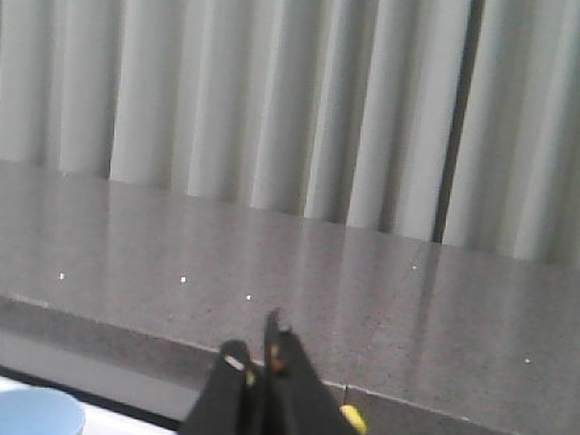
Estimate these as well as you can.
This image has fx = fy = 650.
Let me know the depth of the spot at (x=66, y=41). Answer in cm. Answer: 128.0
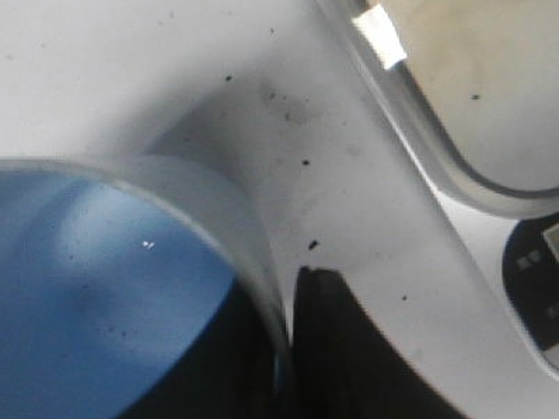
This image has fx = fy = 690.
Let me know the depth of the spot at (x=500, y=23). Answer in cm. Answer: 13.9
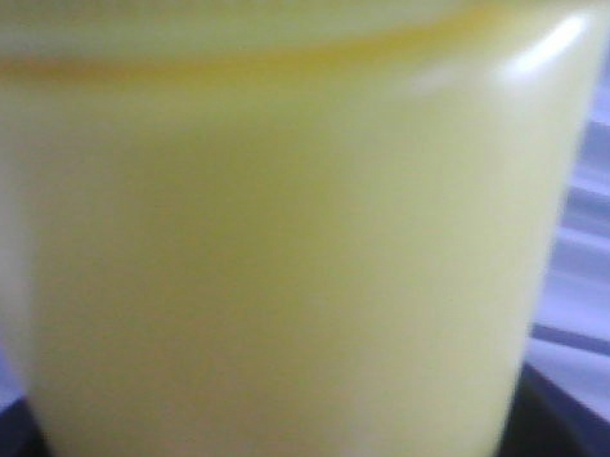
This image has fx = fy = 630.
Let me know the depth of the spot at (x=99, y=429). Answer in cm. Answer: 9.2
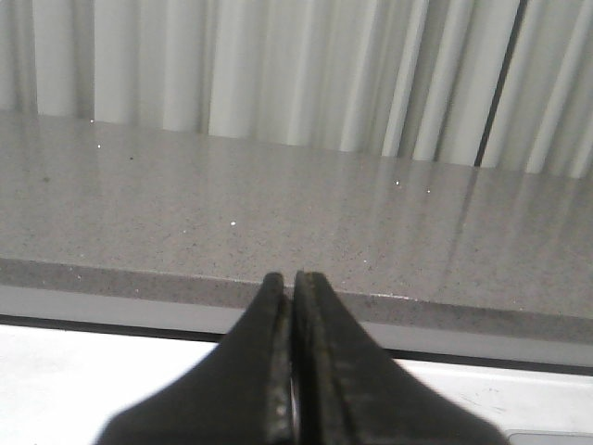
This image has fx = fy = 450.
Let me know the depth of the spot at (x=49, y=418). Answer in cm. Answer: 44.9
